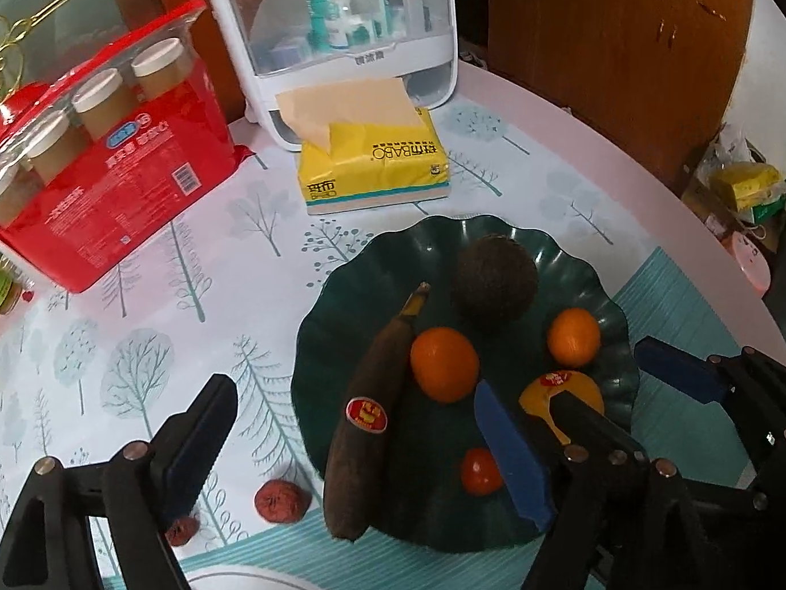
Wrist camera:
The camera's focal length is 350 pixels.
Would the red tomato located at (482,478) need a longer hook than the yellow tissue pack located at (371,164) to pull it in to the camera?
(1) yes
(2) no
2
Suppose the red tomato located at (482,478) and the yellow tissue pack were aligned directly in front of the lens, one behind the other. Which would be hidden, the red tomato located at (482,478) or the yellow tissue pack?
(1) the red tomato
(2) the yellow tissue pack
2
